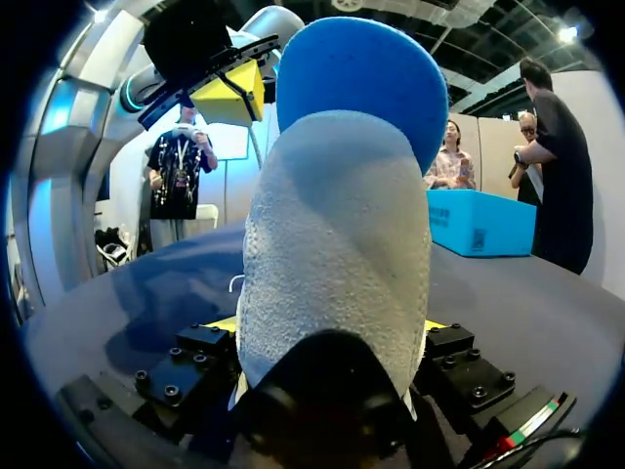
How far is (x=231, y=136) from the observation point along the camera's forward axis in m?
1.534

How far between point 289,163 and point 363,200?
0.027m

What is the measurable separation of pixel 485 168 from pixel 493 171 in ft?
0.315

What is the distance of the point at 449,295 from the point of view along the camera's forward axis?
206mm

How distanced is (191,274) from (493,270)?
0.488 metres

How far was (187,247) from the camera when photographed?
0.350m

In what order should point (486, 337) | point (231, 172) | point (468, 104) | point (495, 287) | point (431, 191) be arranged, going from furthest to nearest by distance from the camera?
point (468, 104) > point (231, 172) > point (431, 191) > point (495, 287) > point (486, 337)

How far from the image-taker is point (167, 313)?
0.140m

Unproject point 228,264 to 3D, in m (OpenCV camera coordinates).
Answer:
(-0.148, 0.036, 0.284)

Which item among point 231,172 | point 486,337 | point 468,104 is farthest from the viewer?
point 468,104

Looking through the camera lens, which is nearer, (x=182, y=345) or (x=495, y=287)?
(x=182, y=345)

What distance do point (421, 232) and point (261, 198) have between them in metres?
0.053

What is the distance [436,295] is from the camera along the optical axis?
20.9 centimetres

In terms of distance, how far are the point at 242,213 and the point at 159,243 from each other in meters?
0.834

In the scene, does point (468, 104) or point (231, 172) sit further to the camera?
point (468, 104)

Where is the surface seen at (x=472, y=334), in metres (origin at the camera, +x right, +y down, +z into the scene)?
(0.063, 0.041, 0.065)

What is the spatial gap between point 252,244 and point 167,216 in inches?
52.62

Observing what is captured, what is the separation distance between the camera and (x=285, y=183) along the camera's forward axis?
0.201ft

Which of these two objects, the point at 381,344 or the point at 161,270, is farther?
the point at 161,270

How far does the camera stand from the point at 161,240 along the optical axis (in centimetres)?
100.4

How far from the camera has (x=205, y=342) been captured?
0.202 feet

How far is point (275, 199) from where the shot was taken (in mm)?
61

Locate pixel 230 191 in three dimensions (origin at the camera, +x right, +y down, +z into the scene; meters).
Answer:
(-0.850, -0.432, 1.663)
